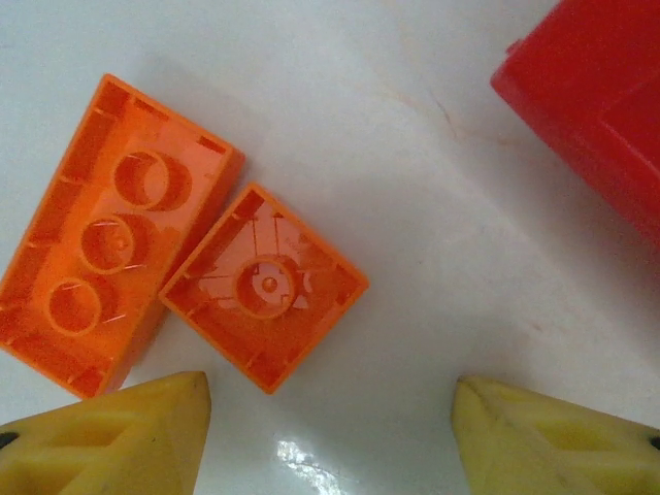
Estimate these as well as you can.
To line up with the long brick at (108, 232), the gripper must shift left.
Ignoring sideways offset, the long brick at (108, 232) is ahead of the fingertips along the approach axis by 0.5 inches.
